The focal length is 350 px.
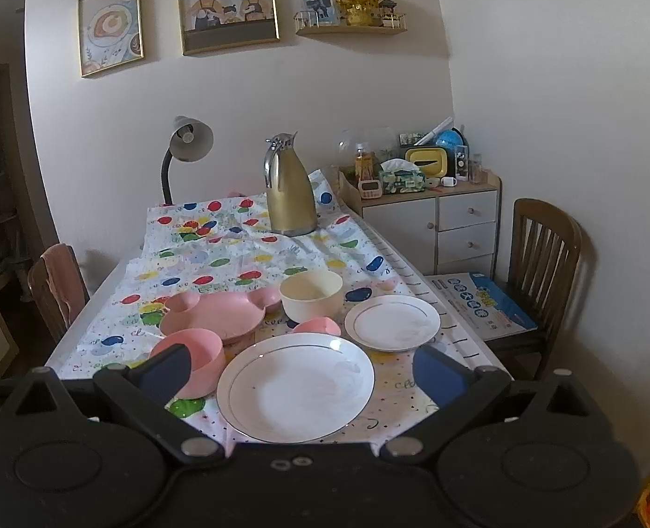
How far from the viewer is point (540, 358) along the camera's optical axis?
1.058m

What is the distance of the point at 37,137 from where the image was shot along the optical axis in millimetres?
1067

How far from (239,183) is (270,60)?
533 mm

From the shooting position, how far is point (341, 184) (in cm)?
126.3

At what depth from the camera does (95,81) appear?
1.061 meters

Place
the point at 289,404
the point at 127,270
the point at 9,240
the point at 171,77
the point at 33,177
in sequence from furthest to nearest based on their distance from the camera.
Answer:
the point at 9,240 > the point at 33,177 > the point at 171,77 > the point at 127,270 > the point at 289,404

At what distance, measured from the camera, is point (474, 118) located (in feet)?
4.339

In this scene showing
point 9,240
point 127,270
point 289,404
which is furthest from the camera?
point 9,240

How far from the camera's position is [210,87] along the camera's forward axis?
120.1 centimetres

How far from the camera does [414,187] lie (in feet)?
4.054

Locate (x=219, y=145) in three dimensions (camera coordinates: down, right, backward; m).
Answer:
(-0.478, -0.419, -1.295)

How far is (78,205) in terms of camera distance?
1237 millimetres

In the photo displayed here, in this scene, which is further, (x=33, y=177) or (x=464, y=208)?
(x=33, y=177)

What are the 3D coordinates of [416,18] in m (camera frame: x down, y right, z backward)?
(-1.113, 0.433, -1.252)

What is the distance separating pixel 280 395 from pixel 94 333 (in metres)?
0.465

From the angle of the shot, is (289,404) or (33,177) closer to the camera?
(289,404)

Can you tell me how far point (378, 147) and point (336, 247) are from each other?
692 millimetres

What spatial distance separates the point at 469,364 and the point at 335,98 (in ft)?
3.981

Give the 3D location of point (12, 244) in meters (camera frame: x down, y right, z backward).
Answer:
(-0.204, -3.056, -2.379)

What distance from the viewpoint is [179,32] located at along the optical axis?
1079 millimetres

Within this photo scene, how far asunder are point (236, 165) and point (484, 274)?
3.763ft

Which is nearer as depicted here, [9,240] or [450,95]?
[450,95]

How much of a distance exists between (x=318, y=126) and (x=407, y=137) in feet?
1.308
